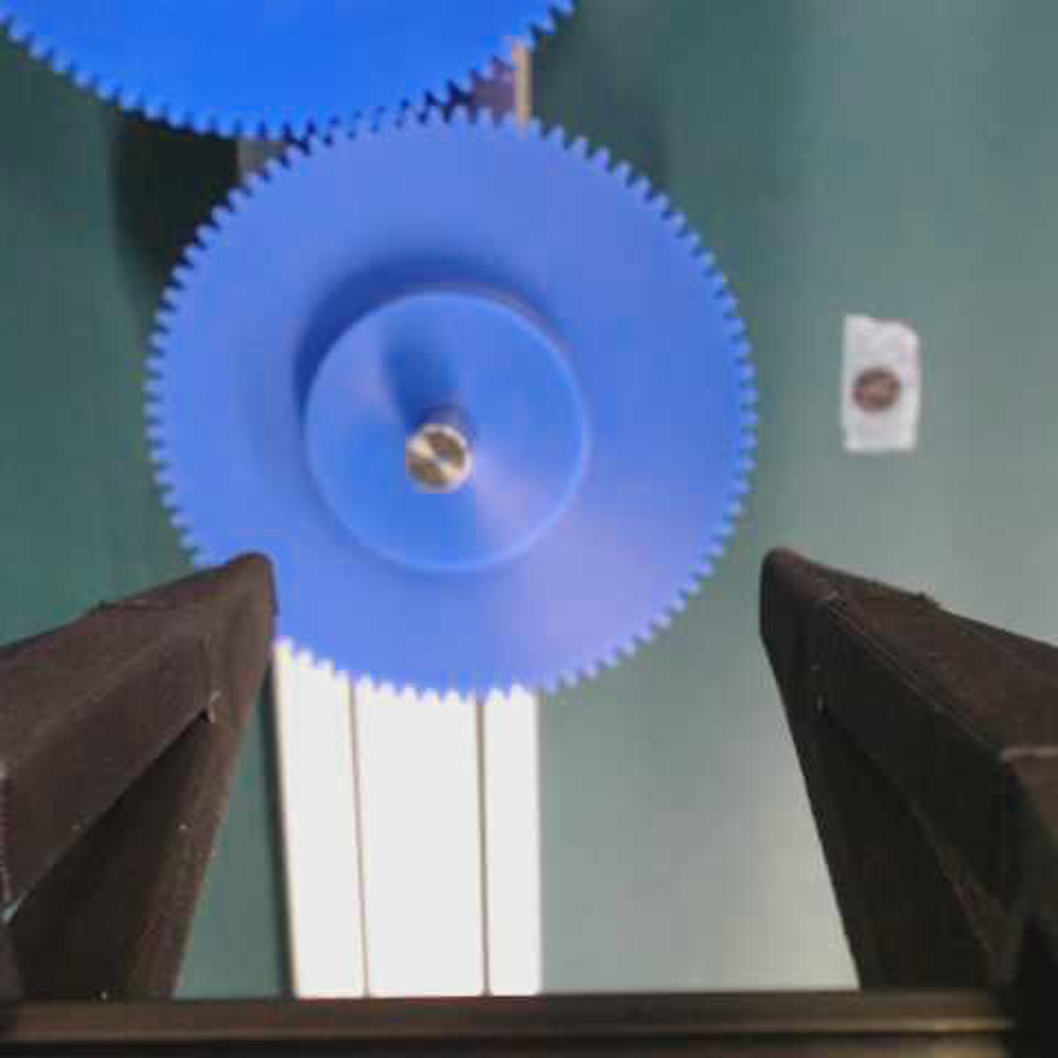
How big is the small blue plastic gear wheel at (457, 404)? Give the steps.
Real span ≈ 12.4 cm
Edge pixels: (148, 391), (751, 417)
Apparent span = √((751 - 148)² + (417 - 391)²) = 604 px
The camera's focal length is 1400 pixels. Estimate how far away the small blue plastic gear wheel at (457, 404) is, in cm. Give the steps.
Distance from the camera = focal length × real span / apparent span = 1400 × 12.4 / 604 = 28.7 cm
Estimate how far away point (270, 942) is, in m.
0.38
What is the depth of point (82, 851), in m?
0.13
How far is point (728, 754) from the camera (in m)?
0.37
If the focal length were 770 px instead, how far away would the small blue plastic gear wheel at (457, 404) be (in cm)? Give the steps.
Distance from the camera = focal length × real span / apparent span = 770 × 12.4 / 604 = 15.8 cm
